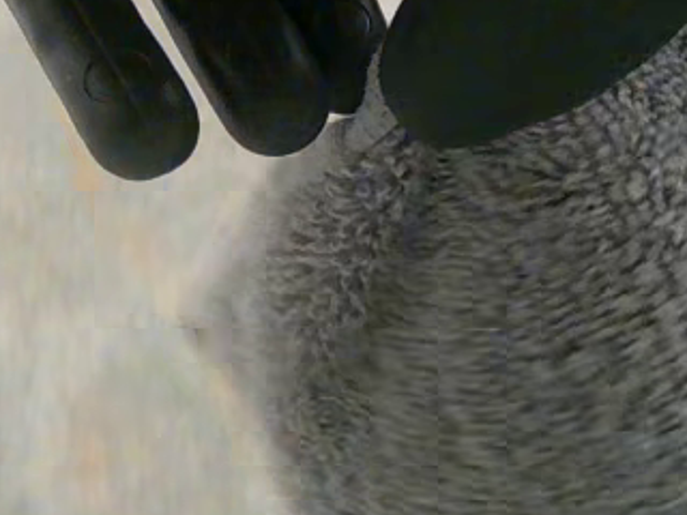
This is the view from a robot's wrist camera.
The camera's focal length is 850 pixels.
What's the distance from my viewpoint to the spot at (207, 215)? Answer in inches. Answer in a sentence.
It's about 21.5 inches away.
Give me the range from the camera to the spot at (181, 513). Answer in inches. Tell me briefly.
20.5 inches from the camera.
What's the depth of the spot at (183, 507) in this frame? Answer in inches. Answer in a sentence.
I'd estimate 20.5 inches.
